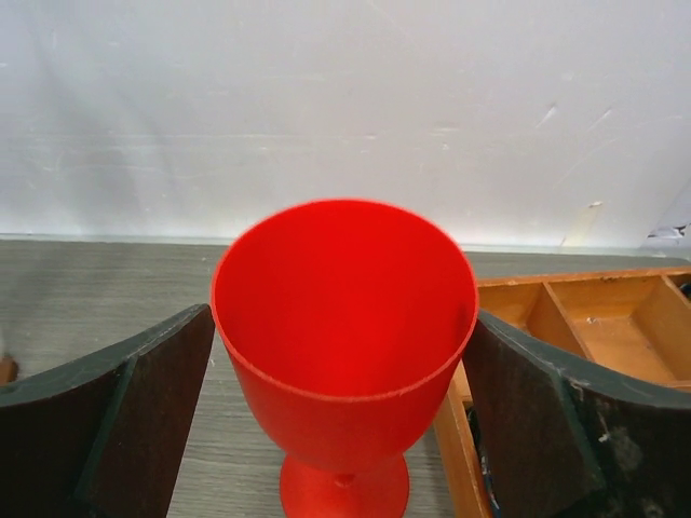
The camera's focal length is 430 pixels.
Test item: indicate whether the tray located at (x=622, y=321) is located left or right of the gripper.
right
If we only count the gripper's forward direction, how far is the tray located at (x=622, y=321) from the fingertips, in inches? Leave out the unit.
3.5
